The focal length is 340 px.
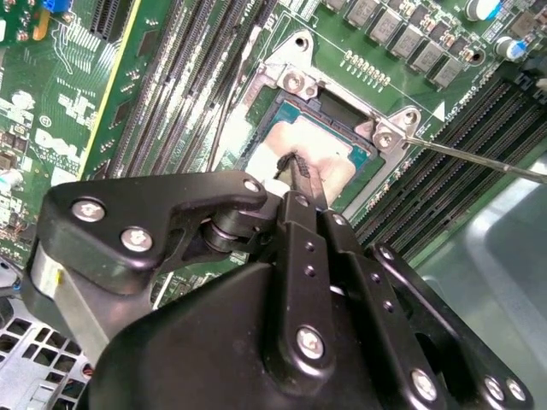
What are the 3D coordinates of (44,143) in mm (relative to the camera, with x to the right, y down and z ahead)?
(-110, -28, 161)

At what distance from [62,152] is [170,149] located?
55mm

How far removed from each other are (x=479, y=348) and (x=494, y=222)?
3.67 inches

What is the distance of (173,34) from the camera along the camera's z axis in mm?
132

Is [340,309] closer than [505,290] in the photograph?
Yes

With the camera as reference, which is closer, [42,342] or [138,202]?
[138,202]

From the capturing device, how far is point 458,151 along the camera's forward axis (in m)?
0.118

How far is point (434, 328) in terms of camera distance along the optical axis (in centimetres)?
10.2

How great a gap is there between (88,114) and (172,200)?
0.094 m

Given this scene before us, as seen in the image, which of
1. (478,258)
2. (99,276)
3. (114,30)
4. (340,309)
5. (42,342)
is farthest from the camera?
(42,342)

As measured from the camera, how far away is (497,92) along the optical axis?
137 mm

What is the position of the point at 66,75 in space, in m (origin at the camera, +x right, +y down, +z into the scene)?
(-0.089, -0.054, 0.144)

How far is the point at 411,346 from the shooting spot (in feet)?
0.251

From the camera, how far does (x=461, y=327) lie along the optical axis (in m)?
0.101

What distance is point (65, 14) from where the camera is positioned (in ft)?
0.431

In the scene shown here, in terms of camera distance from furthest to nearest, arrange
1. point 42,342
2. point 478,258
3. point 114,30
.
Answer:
point 42,342, point 478,258, point 114,30

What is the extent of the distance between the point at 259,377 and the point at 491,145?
5.79 inches

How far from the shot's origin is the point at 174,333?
6.1 centimetres

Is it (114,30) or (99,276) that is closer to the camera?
(99,276)

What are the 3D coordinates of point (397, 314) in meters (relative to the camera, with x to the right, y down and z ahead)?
(0.031, 0.028, 0.085)

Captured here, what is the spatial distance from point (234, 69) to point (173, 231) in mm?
76

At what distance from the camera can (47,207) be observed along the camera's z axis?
0.226 feet

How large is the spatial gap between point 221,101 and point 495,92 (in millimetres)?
113
